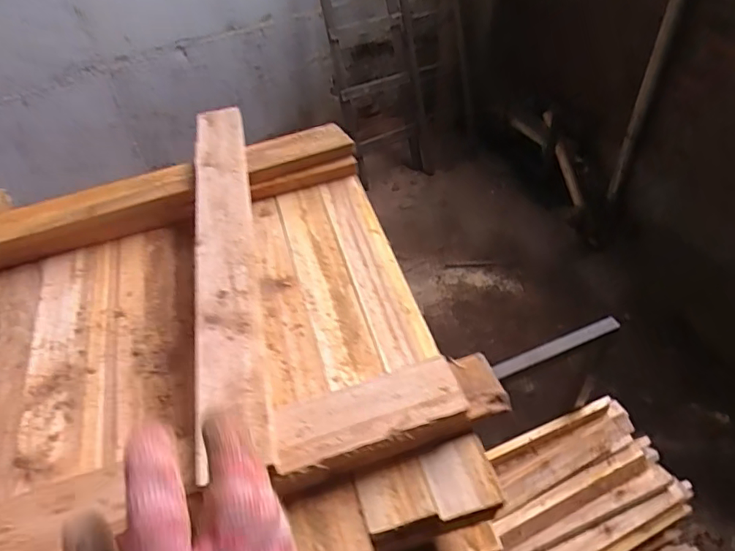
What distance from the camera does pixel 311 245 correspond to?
23.41 inches

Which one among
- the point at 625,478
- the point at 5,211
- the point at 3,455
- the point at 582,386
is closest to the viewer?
the point at 3,455

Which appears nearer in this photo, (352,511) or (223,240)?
(352,511)

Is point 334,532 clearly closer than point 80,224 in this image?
Yes

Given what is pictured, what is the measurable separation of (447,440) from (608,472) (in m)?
1.07

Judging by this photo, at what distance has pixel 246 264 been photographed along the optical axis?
0.50 m

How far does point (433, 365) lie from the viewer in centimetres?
42.5

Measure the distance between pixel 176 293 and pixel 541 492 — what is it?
1047 millimetres

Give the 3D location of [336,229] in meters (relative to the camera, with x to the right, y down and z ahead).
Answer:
(-0.035, -0.052, 0.605)

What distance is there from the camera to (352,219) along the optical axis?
0.61 meters

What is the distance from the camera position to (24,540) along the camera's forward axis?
353mm

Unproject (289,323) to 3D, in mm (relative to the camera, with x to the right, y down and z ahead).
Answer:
(-76, 46, 515)

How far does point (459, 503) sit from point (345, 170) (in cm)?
41.9

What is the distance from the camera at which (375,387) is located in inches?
16.43

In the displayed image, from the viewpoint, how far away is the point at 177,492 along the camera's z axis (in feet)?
0.78

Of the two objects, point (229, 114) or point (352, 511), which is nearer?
point (352, 511)

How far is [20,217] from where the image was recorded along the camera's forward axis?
1.942 feet

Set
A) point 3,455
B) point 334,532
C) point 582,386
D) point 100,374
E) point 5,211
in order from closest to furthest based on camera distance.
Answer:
point 334,532
point 3,455
point 100,374
point 5,211
point 582,386

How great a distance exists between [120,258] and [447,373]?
393 mm

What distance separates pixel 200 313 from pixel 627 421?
130.2 cm

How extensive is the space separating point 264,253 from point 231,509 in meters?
0.37

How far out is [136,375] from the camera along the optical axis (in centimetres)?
48.5

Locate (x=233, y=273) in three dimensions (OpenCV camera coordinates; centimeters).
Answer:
(-12.2, -0.2, 48.2)
